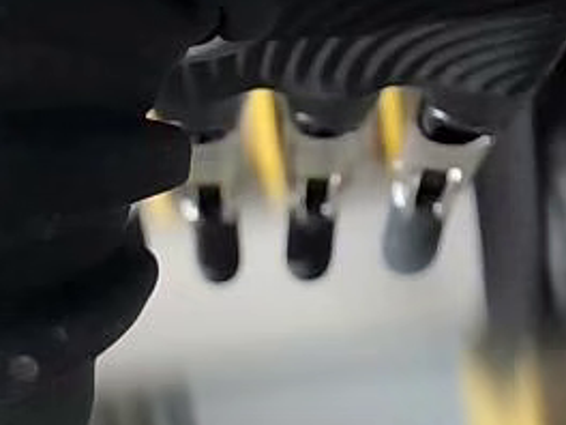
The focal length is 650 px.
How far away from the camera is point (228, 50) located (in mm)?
92

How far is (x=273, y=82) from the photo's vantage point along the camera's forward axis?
100 mm

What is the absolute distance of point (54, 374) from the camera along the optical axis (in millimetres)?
65

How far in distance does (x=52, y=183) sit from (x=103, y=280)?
14 millimetres

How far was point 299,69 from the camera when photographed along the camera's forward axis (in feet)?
0.317

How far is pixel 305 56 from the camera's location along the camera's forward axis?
0.094 meters

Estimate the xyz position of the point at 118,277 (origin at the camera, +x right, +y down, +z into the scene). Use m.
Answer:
(-0.018, 0.007, 0.072)

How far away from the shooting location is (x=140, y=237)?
0.262 ft

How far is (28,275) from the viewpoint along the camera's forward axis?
0.063 metres

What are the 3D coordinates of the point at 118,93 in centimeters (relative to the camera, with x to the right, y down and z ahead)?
(-1.6, -1.1, 6.4)

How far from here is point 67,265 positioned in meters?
0.066

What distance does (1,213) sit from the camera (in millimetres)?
58

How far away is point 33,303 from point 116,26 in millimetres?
27

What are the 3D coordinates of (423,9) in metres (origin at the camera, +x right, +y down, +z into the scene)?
(0.016, -0.023, 0.086)
